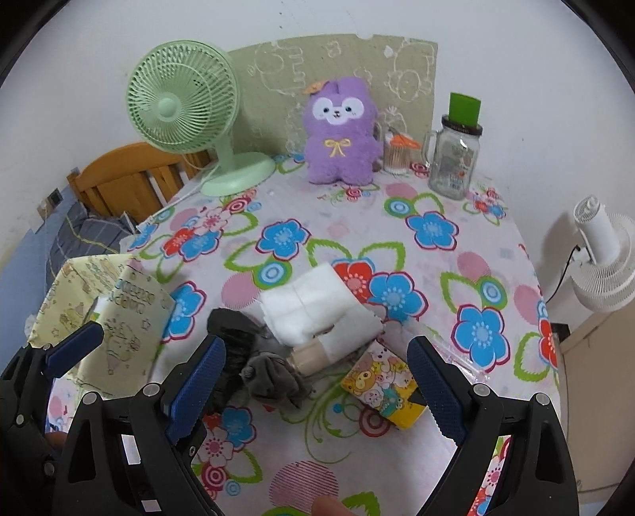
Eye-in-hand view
(1) what's the real distance pixel (419, 278) to pixel (133, 412)
[a] 19.3 inches
[b] 11.4 inches
Solution: b
(2) What depth does the camera see pixel (217, 191) at?
[a] 11.7 inches
[b] 25.3 inches
[c] 37.2 inches
[d] 17.2 inches
Solution: d
(3) Quick one: depth of pixel (179, 337)?
[a] 16.4 inches
[b] 9.9 inches
[c] 3.6 inches
[d] 5.9 inches
Solution: b
(4) Which would the camera see as farther away: pixel (419, 278) or pixel (483, 388)?
[a] pixel (483, 388)
[b] pixel (419, 278)
Solution: b
(5) How much further from the camera does pixel (181, 342) appear to be than pixel (133, 412)?
[a] 7.7 inches
[b] 16.9 inches
Solution: a
(6) Camera distance of pixel (378, 193)?
[a] 15.5 inches
[b] 7.1 inches
Solution: a
